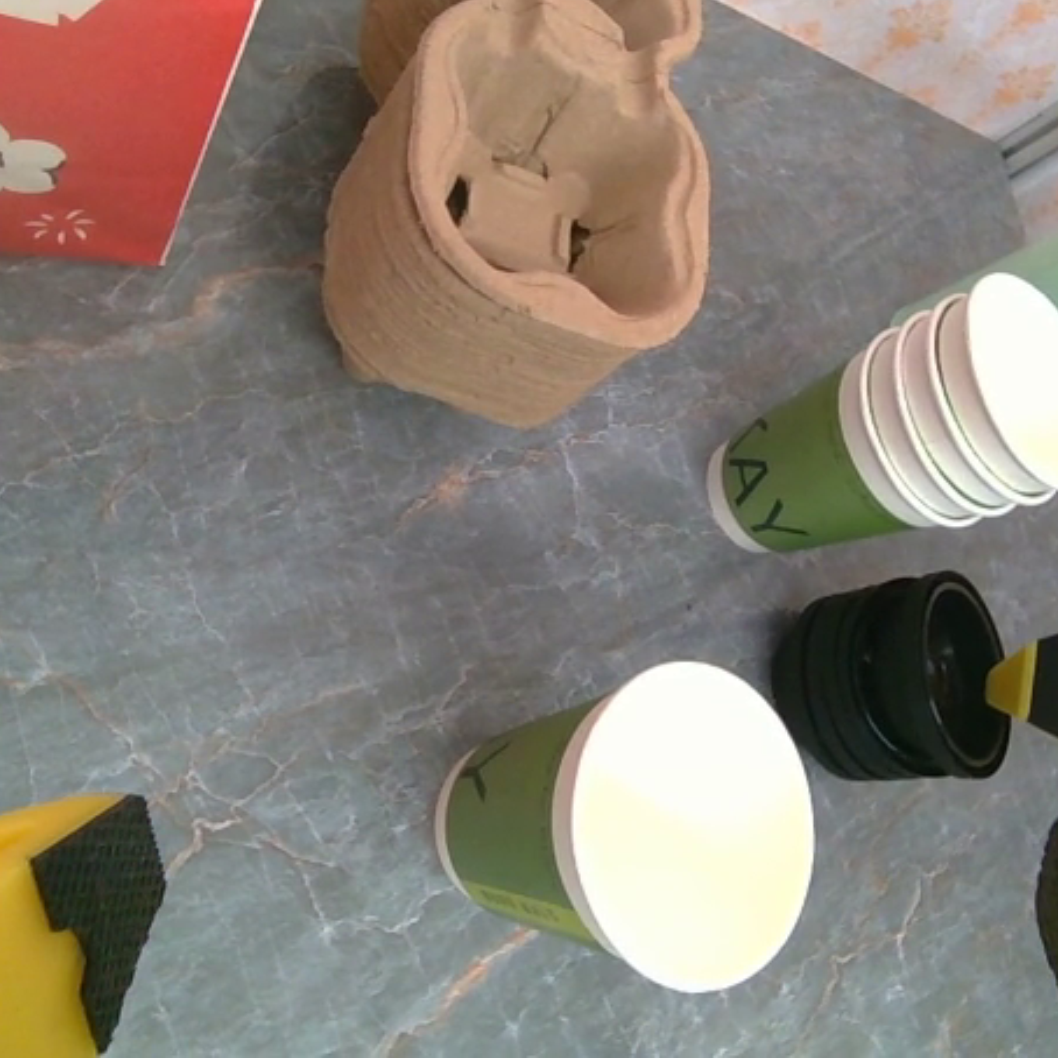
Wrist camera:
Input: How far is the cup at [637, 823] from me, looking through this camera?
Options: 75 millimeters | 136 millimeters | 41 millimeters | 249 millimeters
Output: 249 millimeters
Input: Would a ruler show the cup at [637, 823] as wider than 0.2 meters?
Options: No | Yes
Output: No
